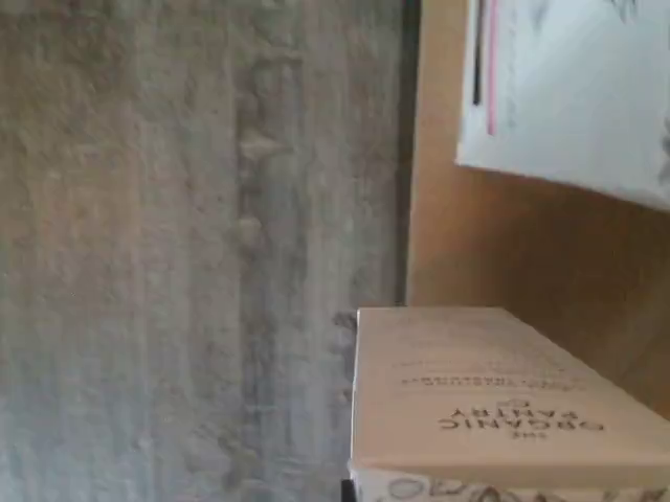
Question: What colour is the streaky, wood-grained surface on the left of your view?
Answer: It is a greyish brown.

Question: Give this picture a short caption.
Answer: Printed box beside a wood-grained surface

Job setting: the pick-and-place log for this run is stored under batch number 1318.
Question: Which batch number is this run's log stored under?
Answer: Batch number 1318

Question: Is the point @ (493, 240) or is the spot at pixel (352, 316) the farther one from the camera? Answer in a sentence.
Answer: The spot at pixel (352, 316) is further away.

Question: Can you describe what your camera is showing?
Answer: A pale box with upside-down lettering sits at the lower right, beside a brown surface with a white item on it, next to a greyish wood-grained surface.

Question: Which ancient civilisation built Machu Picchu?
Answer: The Inca

Question: is the spot at pixel (451, 271) further away than 0.6 m from cam
Answer: no

Question: From this vantage point, how far off is the spot at pixel (28, 245), in meters? Tell me briefly.
Answer: Looks like 0.368 m.

Question: The spot at pixel (550, 76) vs the spot at pixel (592, 165): is the first one farther from the camera?
Answer: yes

